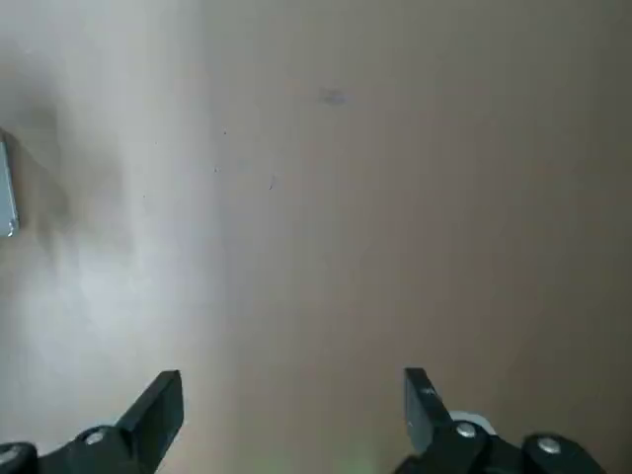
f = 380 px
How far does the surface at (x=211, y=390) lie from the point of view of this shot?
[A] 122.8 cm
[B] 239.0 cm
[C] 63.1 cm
[C] 63.1 cm
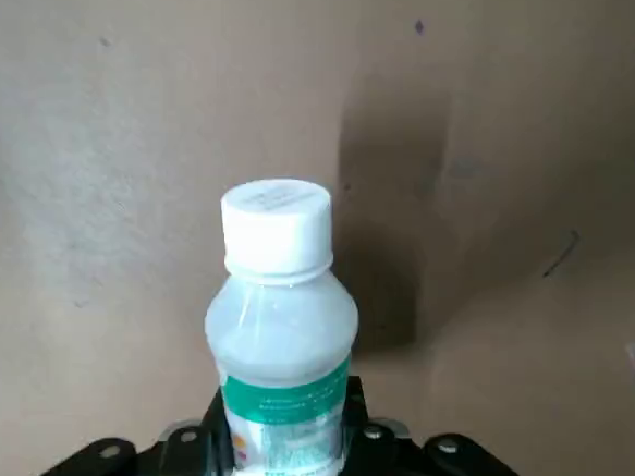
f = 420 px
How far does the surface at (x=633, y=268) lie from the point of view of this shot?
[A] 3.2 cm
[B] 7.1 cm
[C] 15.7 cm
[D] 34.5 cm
[C] 15.7 cm
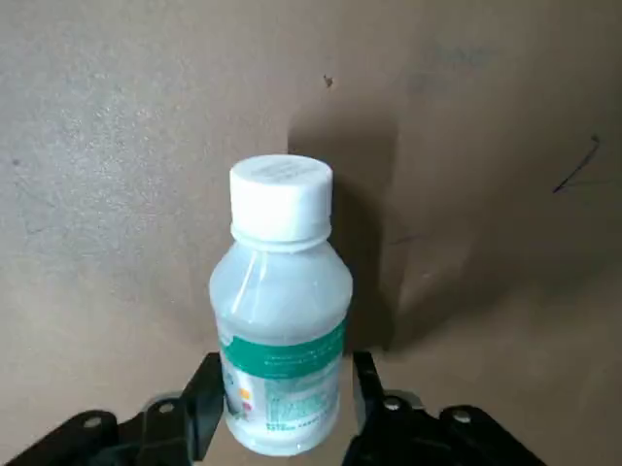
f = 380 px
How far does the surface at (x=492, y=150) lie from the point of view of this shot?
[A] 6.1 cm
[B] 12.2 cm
[B] 12.2 cm
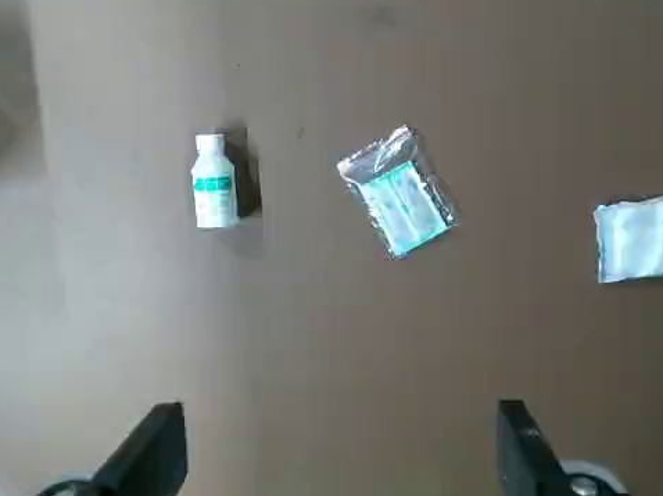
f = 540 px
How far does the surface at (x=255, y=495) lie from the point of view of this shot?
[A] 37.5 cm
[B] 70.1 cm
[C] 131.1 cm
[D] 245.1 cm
[B] 70.1 cm
